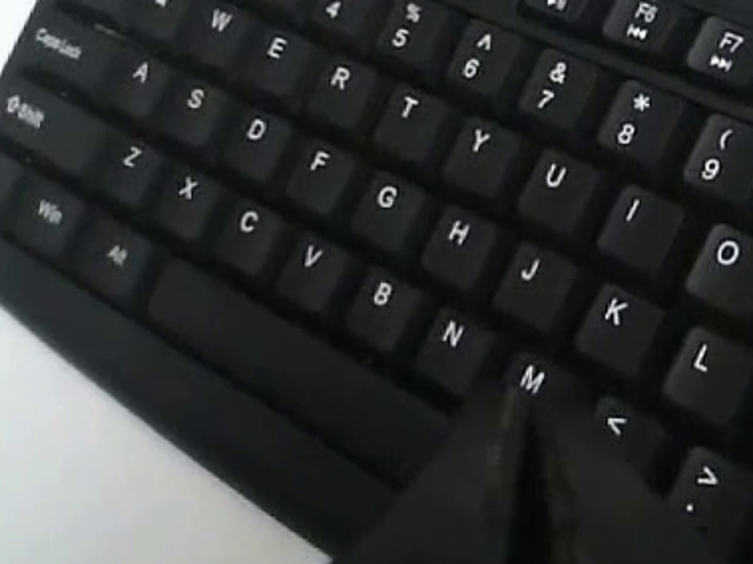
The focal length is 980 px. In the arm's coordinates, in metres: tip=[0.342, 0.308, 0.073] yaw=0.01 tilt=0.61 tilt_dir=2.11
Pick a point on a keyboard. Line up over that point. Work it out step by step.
Keyboard: pixel (363, 130)
Spot straight below the gripper: (638, 470)
Gap right in the picture ≈ -0.062 m
Gap up in the picture ≈ 0.072 m
Picture right, in the arm's axes = (cos(yaw), sin(yaw)) = (cos(0.01), sin(0.01)) = (1.000, 0.010)
Picture up, in the arm's axes = (-sin(yaw), cos(yaw)) = (-0.010, 1.000)
Move = gap right × picture right + gap up × picture up = -0.062 × (1.000, 0.010) + 0.072 × (-0.010, 1.000) = (-0.063, 0.071) m
New position = tip + move = (0.342, 0.308) + (-0.063, 0.071) = (0.279, 0.379) m
Length of the move = √((-0.063)² + 0.071²) = 0.095 m
Lined up to begin with (within 0.02 m)? 0.095 ≥ 0.02, so no
